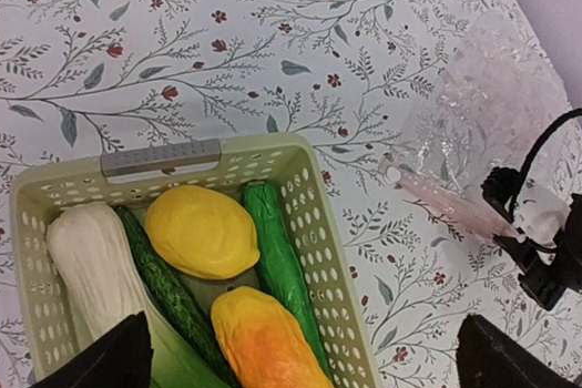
1. When listing objects in order starting from the image's left edge, does the yellow-green fruit @ (200, 231) come before or after the gripper?
before
2. Which side should I shove the yellow-green fruit @ (200, 231) from, left or right, so it slides out of the frame across the more distant side edge?
left
